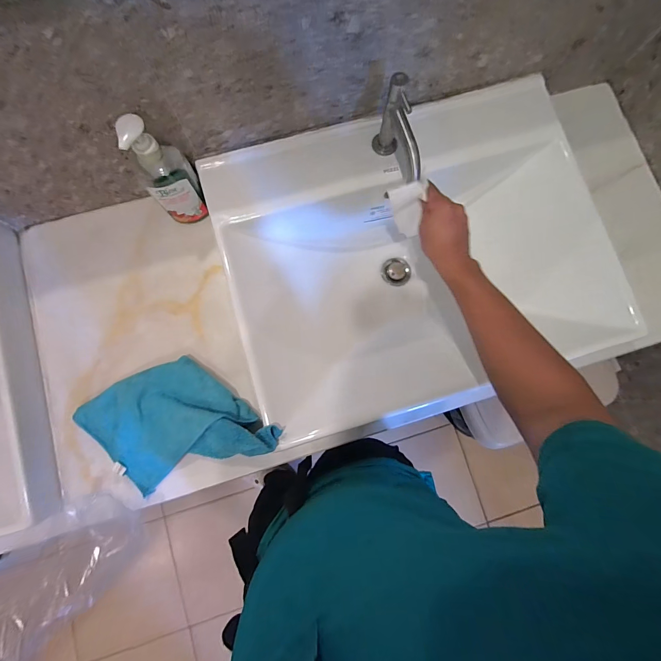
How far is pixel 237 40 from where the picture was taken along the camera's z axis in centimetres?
37.9

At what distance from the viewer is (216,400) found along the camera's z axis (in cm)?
50.3

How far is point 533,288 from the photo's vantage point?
61.5cm

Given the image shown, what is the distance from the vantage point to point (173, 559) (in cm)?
126.5

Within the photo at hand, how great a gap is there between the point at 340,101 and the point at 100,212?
0.45 m

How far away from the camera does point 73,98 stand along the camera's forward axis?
38.6cm

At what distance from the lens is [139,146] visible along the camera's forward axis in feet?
1.40

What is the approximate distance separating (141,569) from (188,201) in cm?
143.0

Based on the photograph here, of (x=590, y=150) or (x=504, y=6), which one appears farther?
(x=590, y=150)

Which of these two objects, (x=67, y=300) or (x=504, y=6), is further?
(x=67, y=300)

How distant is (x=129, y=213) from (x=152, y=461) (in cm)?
42.6

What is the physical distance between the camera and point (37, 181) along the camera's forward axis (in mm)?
483

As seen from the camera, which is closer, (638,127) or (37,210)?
(37,210)

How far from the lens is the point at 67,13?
30.8 cm

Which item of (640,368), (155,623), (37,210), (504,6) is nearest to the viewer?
(504,6)

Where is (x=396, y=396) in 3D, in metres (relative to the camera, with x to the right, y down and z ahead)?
(0.108, 0.108, 0.534)

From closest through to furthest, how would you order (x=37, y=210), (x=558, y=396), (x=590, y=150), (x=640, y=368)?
(x=558, y=396) → (x=37, y=210) → (x=590, y=150) → (x=640, y=368)

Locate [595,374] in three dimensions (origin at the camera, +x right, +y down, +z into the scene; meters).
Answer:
(0.673, 0.112, 0.831)

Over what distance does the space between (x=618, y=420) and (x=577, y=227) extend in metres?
0.78

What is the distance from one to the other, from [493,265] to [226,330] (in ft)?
1.72

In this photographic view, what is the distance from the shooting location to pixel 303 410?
1.645 feet

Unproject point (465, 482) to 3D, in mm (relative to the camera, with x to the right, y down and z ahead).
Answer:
(541, 608, 1306)

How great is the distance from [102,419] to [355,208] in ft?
1.79
